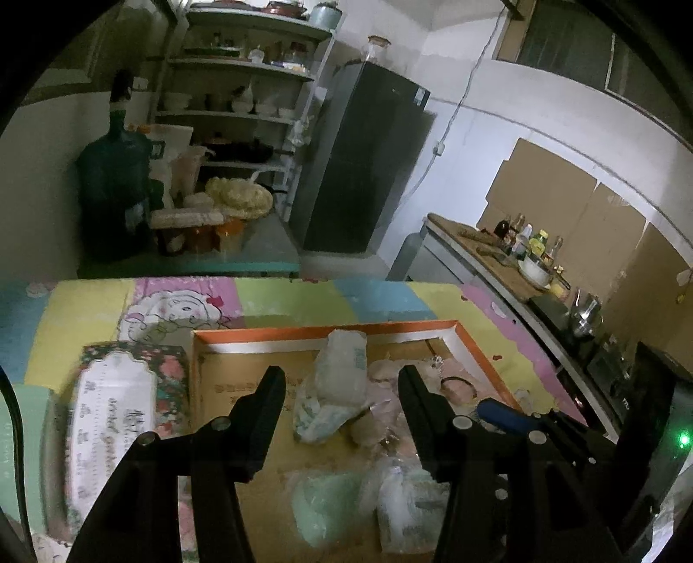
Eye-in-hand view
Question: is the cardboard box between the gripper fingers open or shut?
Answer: The box is open, with its contents showing.

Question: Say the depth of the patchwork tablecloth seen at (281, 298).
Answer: 298 millimeters

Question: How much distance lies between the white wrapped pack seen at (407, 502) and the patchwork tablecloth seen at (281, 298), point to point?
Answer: 240 millimeters

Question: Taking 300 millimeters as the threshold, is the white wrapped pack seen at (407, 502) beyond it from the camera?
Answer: no

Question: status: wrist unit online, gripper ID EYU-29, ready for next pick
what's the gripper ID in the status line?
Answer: EYU-29

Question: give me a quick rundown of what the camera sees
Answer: A black gripper is over an open cardboard box of plastic-wrapped items on a colourful tablecloth, with kitchen shelves, a dark fridge and a counter behind.

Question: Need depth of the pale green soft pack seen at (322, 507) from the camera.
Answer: 111 millimeters

